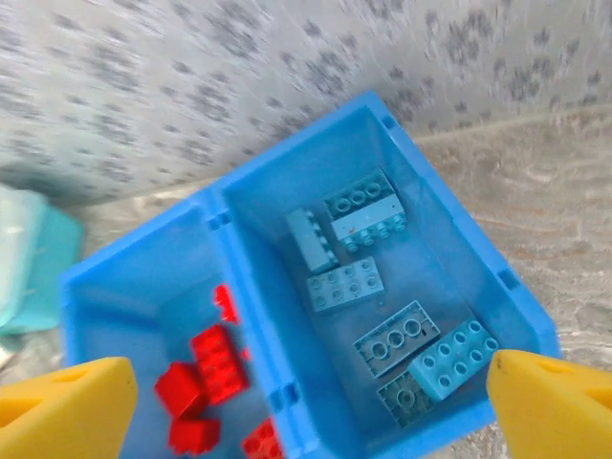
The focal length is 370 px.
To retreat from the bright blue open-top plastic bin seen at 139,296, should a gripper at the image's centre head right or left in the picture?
right

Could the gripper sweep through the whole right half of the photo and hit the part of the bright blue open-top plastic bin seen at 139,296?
no

